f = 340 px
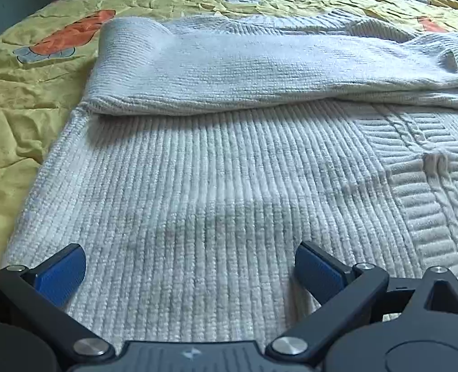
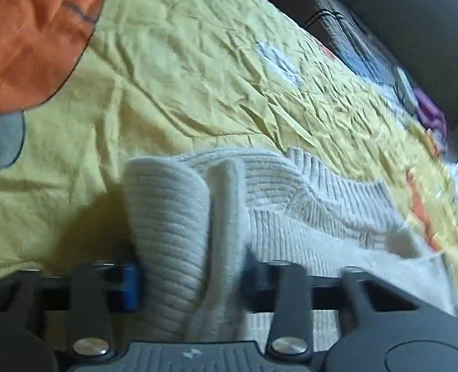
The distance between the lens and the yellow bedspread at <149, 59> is 22.2 cm.
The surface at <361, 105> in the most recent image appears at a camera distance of 54.5 cm.
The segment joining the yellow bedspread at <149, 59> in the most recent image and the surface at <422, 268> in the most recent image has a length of 35.8 cm.
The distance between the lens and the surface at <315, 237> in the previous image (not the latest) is 16.5 cm.
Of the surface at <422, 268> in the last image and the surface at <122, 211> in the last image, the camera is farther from the surface at <422, 268> in the last image.
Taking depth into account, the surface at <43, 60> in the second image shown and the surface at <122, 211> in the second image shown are 9.6 cm apart.
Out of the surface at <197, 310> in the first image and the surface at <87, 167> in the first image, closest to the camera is the surface at <197, 310> in the first image.
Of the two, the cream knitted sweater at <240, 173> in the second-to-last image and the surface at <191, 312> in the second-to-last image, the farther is the cream knitted sweater at <240, 173> in the second-to-last image.
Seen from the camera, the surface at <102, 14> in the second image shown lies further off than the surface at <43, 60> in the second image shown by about 5.1 cm.
